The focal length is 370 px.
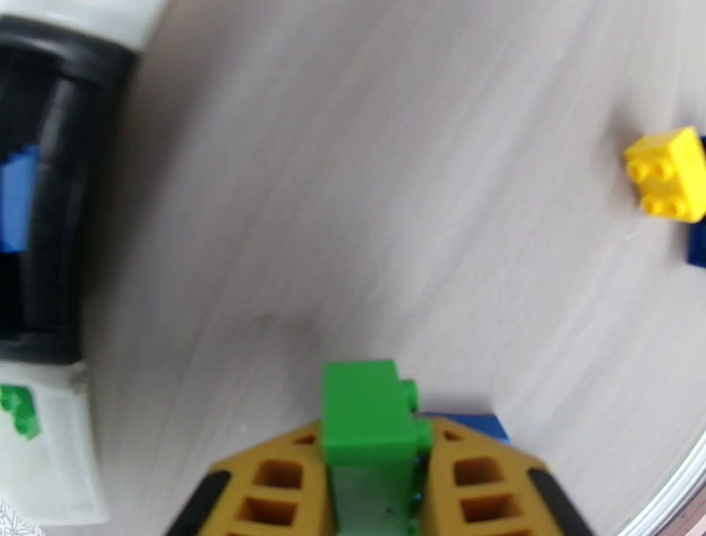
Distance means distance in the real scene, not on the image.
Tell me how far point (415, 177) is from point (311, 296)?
5.5 cm

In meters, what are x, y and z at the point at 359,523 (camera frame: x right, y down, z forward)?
(-0.003, 0.063, 0.069)

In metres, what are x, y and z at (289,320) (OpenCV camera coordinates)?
(-0.029, 0.023, 0.131)

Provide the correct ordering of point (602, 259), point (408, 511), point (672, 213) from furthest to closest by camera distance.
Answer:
point (602, 259), point (672, 213), point (408, 511)

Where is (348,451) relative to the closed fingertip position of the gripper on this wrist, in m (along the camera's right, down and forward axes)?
(-0.007, -0.011, -0.027)

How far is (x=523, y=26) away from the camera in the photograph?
113mm

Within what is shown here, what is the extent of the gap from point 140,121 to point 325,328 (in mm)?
112

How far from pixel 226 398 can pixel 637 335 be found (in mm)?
185

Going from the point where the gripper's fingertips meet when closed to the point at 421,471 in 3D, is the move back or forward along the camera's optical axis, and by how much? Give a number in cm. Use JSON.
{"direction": "back", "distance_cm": 2.3}

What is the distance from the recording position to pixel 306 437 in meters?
0.08

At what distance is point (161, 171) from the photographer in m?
0.12

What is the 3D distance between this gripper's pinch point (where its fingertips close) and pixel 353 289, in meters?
0.05

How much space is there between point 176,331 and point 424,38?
0.487 ft

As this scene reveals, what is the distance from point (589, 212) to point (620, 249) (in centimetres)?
2.4

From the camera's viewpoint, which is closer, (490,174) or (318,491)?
(318,491)

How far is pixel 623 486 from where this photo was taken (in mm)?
148

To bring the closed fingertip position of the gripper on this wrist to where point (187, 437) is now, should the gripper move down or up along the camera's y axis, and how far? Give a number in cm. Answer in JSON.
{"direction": "down", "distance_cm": 3.7}

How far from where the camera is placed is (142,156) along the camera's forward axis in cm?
12.1

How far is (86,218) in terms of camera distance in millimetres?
99

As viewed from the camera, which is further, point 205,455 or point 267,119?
point 205,455

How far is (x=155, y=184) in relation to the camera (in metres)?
0.12

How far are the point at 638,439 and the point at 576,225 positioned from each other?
0.14 metres

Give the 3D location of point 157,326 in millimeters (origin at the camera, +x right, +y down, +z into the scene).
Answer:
(-89, 29, 132)

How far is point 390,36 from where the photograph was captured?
0.12 metres

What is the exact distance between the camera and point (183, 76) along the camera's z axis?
0.12 m

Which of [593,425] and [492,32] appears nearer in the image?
[492,32]

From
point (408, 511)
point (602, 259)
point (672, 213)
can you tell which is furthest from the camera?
point (602, 259)
